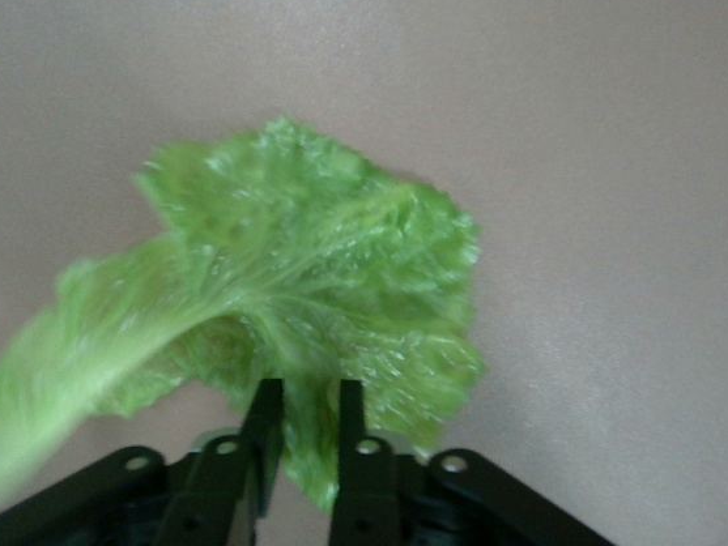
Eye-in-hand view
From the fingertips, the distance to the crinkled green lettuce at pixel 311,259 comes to 5.6 cm.
